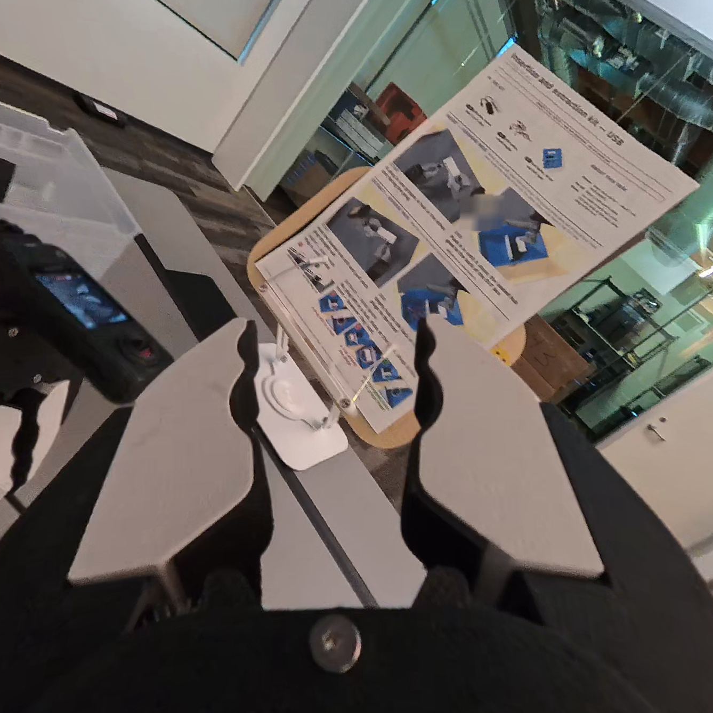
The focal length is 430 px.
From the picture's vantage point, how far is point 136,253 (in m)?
0.656

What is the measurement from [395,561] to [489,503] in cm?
59.0

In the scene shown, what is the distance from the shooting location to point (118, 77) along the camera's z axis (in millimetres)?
2604

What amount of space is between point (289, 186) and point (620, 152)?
3780 millimetres

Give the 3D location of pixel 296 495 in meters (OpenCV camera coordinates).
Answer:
(-0.080, 0.178, 0.554)

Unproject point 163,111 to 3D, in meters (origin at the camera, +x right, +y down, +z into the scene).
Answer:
(-1.384, -1.745, 2.952)

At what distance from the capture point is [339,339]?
0.537m

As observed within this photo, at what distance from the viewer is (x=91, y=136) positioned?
2.382 m

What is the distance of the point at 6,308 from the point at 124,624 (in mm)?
252

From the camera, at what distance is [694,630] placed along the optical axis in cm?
5.7

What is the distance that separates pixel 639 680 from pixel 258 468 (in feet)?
0.198

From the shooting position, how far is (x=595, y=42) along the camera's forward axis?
353.4cm

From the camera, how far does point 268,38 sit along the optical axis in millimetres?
3033

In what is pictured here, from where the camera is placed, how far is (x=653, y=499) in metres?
3.539

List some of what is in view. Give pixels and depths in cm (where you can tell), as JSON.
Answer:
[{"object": "clear plastic bin", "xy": [51, 187]}, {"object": "instruction sheet", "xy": [467, 232]}, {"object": "white stand", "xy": [300, 420], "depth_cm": 65.8}]
